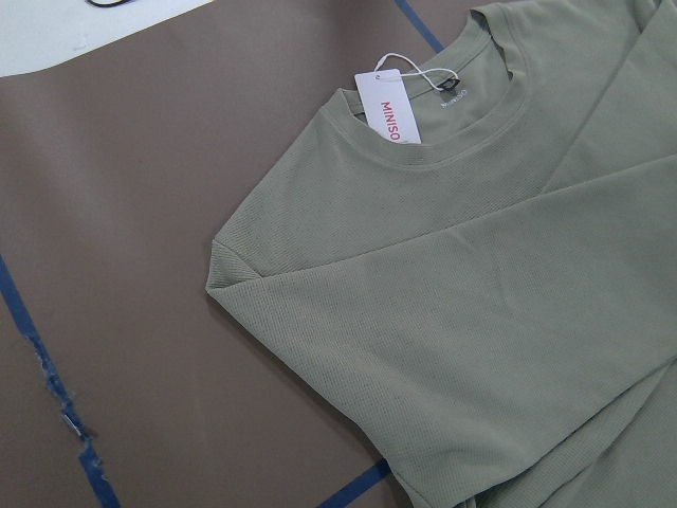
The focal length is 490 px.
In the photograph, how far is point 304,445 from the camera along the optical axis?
1.060ft

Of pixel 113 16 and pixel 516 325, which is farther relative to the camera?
pixel 113 16

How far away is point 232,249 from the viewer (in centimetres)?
36.4

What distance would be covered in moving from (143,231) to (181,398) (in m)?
0.12

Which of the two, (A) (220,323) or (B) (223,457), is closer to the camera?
(B) (223,457)

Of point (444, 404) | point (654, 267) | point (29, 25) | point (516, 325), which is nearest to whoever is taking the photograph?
point (444, 404)

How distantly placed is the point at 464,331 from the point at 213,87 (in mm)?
282

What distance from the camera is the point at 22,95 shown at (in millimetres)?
390

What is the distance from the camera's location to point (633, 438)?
1.118 feet

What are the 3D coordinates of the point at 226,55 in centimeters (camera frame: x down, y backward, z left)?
(-17.3, -42.2, 9.6)

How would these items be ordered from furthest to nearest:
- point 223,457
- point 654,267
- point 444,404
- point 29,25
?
point 29,25 > point 654,267 > point 444,404 > point 223,457

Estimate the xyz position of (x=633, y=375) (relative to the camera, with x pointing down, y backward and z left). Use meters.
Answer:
(0.085, -0.354, -0.212)

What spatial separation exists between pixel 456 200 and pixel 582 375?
0.520 ft

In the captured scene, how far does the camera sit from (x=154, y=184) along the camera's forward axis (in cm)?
37.6

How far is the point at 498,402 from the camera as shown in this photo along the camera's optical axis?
13.42 inches

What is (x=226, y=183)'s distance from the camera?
38.2 centimetres

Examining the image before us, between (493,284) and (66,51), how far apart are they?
19.88 inches

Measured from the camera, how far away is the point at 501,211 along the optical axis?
395 mm

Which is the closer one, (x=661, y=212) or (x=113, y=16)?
(x=661, y=212)

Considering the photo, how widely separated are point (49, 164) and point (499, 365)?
36.7 cm

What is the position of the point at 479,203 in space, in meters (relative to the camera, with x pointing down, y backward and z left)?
(-0.043, -0.396, -0.113)

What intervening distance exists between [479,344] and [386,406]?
0.269 feet

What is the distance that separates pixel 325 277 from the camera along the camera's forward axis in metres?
0.36
